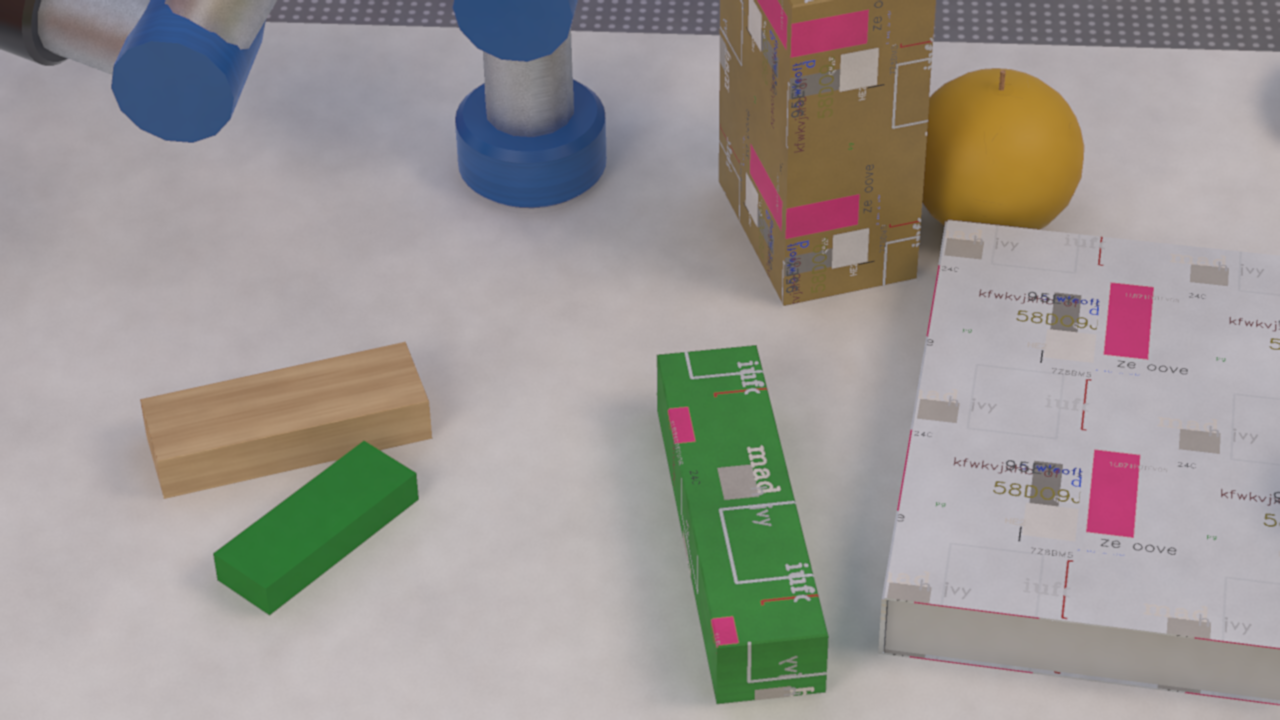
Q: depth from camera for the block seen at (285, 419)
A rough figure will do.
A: Approximately 1.2 m.
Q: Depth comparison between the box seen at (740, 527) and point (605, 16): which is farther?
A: Point (605, 16).
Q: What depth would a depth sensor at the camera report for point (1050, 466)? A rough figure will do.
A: Approximately 1.2 m.
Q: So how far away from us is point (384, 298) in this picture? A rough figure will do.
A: Approximately 1.3 m.
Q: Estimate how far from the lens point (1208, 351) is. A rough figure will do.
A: Approximately 1.2 m.
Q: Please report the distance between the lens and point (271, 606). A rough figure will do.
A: Approximately 1.2 m.
